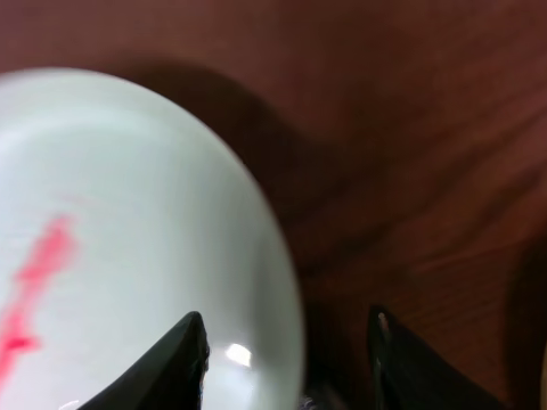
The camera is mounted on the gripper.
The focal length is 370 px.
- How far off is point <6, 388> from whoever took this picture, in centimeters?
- 15.2 centimeters.
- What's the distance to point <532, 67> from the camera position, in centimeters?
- 16.6 centimeters.
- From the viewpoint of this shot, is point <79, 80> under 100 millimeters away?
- No.
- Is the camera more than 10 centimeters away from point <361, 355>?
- Yes.
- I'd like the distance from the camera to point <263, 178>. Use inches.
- 6.6 inches.
